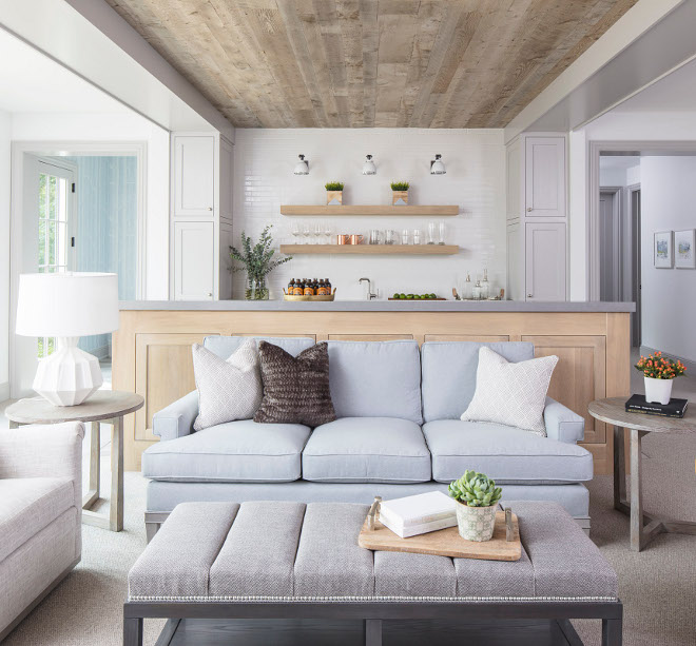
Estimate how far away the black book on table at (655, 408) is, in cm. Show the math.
Edge pixels: (625, 402), (687, 408)
Real span ≈ 28.6 cm
Span in pixels = √((687 − 625)² + (408 − 402)²) = 62 px
Focal length ≈ 660 px
Distance from the camera = focal length × real span ÷ span in pixels = 660 × 28.6 ÷ 62 = 304.5 cm
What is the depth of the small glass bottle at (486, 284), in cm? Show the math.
Edge pixels: (484, 268), (486, 299)
Real span ≈ 29.0 cm
Span in pixels = √((486 − 484)² + (299 − 268)²) = 31 px
Distance from the camera = focal length × real span ÷ span in pixels = 660 × 29.0 ÷ 31 = 617.4 cm
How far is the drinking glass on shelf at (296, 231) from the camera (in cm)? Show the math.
Edge pixels: (296, 222), (296, 244)
Real span ≈ 22.5 cm
Span in pixels = 244 − 222 = 22 px
Distance from the camera = focal length × real span ÷ span in pixels = 660 × 22.5 ÷ 22 = 675.0 cm
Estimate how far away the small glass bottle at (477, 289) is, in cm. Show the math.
Edge pixels: (476, 279), (477, 300)
Real span ≈ 19.1 cm
Span in pixels = √((477 − 476)² + (300 − 279)²) = 21 px
Distance from the camera = focal length × real span ÷ span in pixels = 660 × 19.1 ÷ 21 = 600.3 cm
